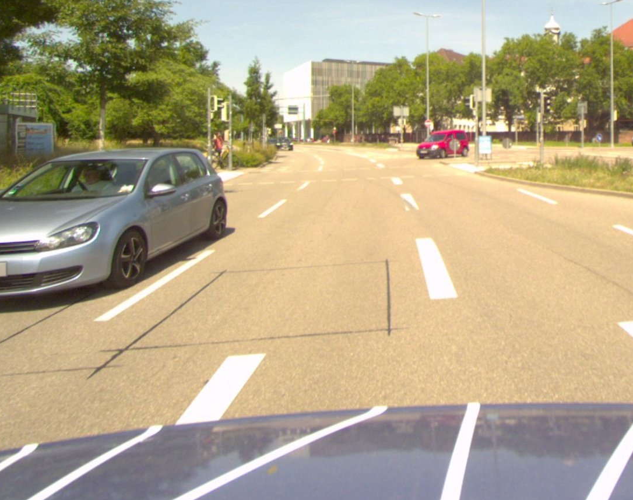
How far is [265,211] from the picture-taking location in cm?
1300

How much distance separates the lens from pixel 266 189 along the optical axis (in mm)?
18350

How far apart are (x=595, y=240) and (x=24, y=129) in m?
26.5

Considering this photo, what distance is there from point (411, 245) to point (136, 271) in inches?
141

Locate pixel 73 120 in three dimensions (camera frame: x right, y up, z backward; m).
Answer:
(-20.14, 11.73, -53.23)

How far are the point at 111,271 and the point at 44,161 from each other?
70.2ft

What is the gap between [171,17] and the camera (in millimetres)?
13273

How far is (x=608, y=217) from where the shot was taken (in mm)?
8781

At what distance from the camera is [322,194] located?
15930mm

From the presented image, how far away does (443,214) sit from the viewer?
1082 centimetres

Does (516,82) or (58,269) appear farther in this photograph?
(516,82)

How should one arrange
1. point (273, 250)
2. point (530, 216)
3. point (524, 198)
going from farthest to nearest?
point (524, 198) > point (530, 216) > point (273, 250)

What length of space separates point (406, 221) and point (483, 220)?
1.53m

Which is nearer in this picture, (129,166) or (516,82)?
(129,166)

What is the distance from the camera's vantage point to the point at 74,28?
12812mm

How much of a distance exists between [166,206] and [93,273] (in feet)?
4.42

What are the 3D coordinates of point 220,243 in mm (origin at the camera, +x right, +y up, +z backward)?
(-1354, 152, -9244)

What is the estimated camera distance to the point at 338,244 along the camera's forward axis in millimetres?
8724

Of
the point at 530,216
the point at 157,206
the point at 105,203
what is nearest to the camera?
the point at 157,206

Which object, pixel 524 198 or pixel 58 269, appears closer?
pixel 58 269

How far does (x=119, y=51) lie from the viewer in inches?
507

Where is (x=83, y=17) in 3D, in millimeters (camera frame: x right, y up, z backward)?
(-4750, 4994, -12416)

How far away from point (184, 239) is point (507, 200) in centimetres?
735
